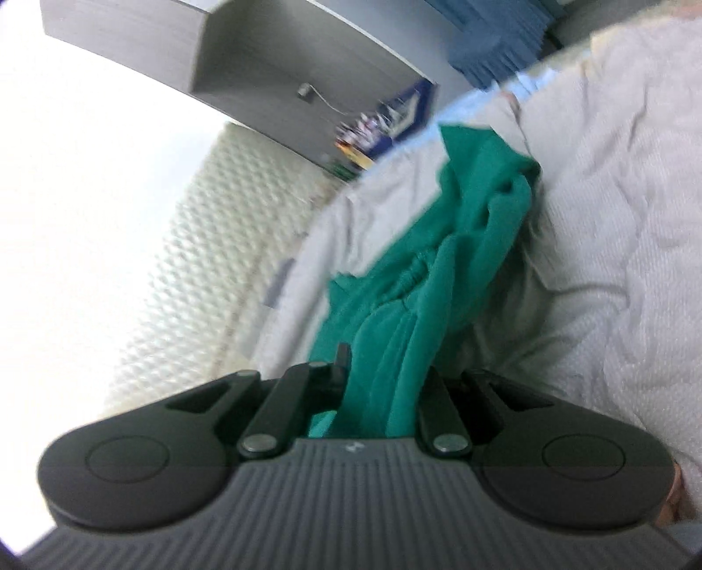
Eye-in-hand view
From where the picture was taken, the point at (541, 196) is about 33.3 cm away.
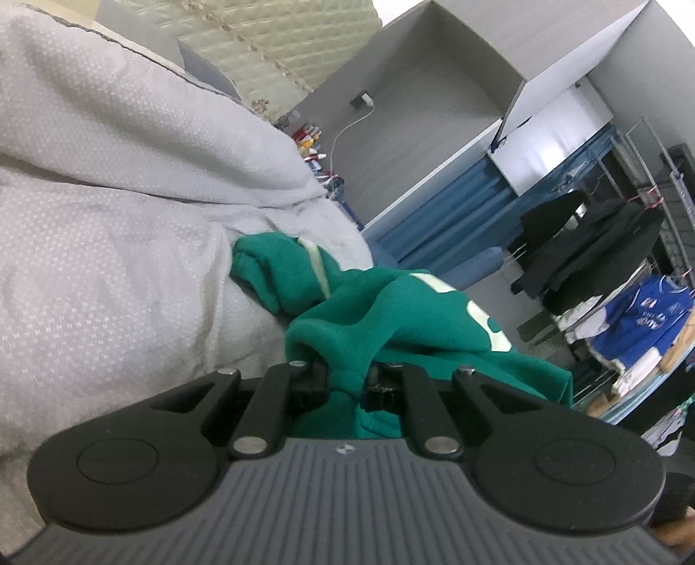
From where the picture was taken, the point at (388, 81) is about 129.0 cm away.
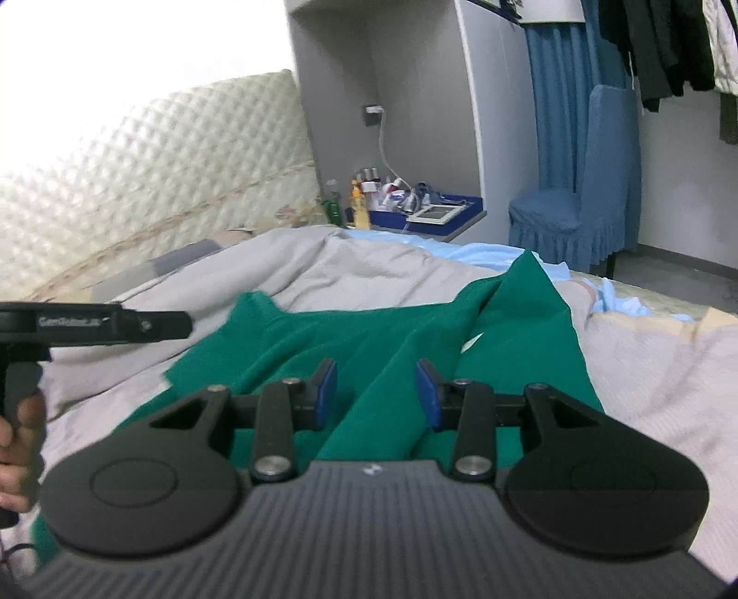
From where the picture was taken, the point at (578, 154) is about 146.9 cm away.
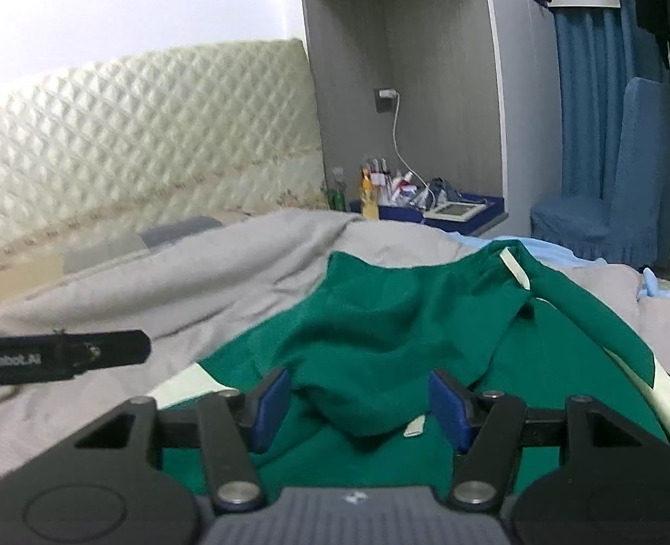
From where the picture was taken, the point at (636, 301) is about 39.4 cm away.
